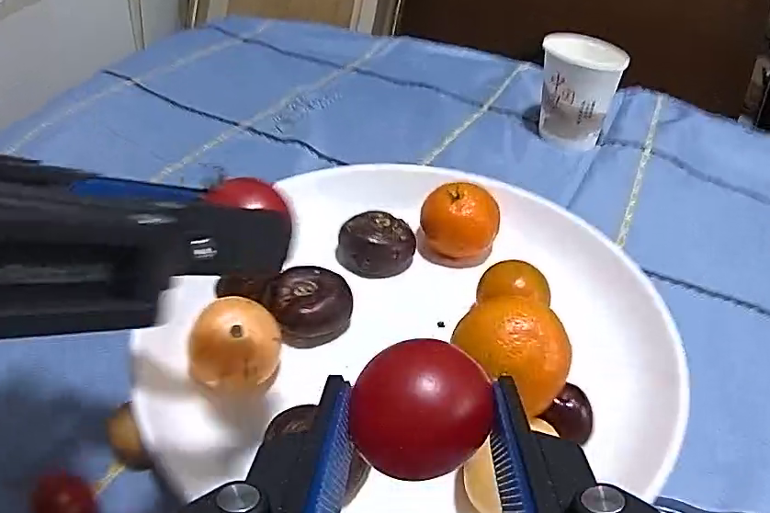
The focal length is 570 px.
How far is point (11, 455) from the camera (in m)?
0.204
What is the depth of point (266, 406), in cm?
24.0
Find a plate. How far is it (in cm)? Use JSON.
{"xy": [640, 350], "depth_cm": 26.1}
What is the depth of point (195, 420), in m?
0.222
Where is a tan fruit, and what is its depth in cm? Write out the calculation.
Position in the image: (233, 343)
Endpoints: (226, 396), (241, 296)
Size in pixels = √((241 − 226)² + (396 − 296)²) = 101 px
True size ≈ 4.4 cm
Depth = focal length × true size ÷ size in pixels = 570 × 4.4 ÷ 101 = 24.8 cm
